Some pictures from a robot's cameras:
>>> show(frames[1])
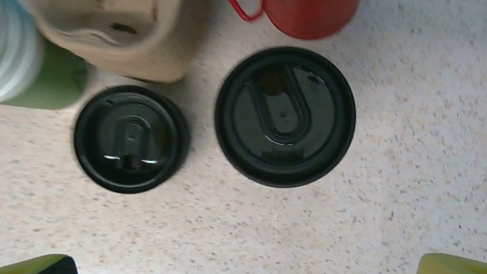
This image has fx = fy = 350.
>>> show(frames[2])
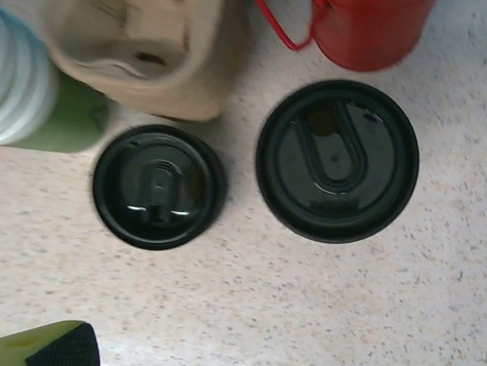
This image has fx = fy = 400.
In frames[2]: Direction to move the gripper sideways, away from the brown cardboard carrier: right.
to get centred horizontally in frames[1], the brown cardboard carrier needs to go right.
